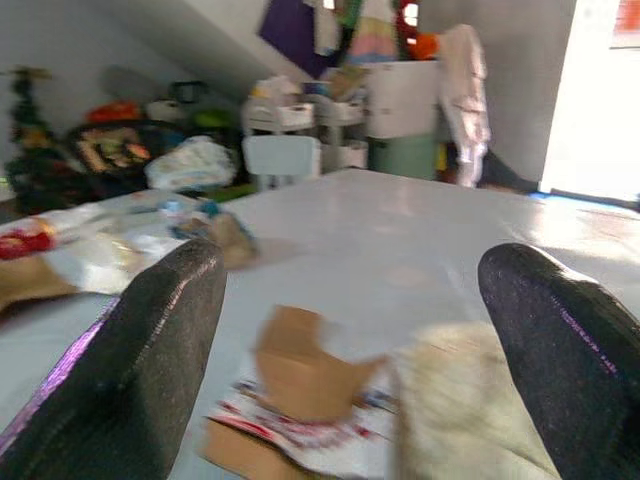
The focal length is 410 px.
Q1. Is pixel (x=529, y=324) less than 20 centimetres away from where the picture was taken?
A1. yes

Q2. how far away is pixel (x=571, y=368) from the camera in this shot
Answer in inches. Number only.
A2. 3

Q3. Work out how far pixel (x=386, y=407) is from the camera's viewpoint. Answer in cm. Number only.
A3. 28

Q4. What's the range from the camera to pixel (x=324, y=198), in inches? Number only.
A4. 33

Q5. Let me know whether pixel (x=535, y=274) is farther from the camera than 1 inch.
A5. yes

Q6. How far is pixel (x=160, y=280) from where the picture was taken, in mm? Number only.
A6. 73

